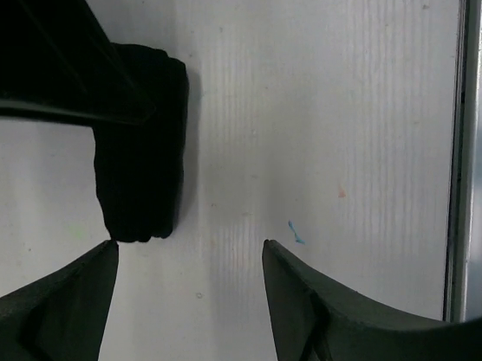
### Figure out whether the black fabric at (138,158) lies left or right of the hand.
[a] right
[b] left
[b]

### Tell me the along-axis distance from the gripper's tips to the black fabric at (138,158).
[a] 1.8 centimetres
[b] 5.9 centimetres
[c] 1.0 centimetres
[d] 3.2 centimetres
[b]

